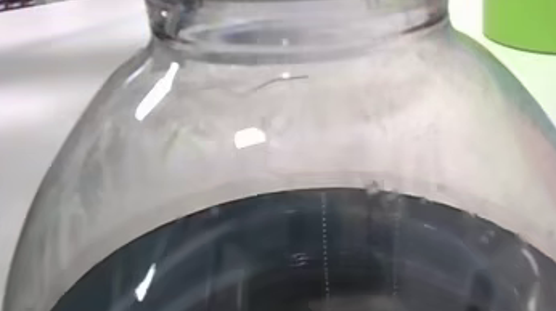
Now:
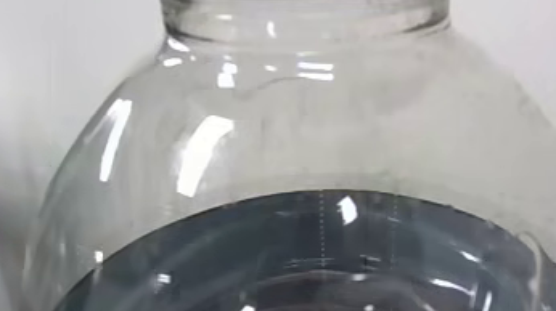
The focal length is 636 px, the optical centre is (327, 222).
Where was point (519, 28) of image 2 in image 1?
out of view
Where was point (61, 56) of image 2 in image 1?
out of view
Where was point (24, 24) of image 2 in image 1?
out of view
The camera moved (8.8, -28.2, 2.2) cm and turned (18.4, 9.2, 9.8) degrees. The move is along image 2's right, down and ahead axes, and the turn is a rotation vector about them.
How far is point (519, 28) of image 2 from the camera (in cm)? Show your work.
Same point in image 1: out of view, so can't triangulate
Depth ≈ 39.7 cm
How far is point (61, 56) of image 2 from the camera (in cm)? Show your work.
Same point in image 1: out of view, so can't triangulate
Depth ≈ 108.9 cm
